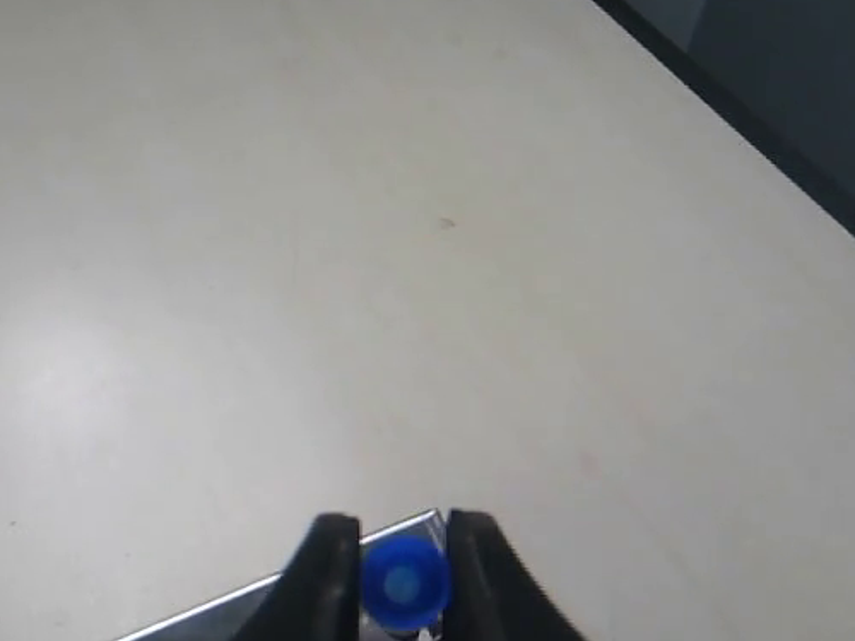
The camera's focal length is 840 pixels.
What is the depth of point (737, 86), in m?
0.894
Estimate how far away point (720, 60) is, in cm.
90.8
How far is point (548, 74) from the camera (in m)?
0.517
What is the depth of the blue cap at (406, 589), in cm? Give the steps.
True span ≈ 1.2 cm
Edges: (406, 535), (406, 629)
Span in the image = 629 − 535 = 94 px
Depth = focal length × true span / span in the image = 840 × 1.2 / 94 = 10.7 cm
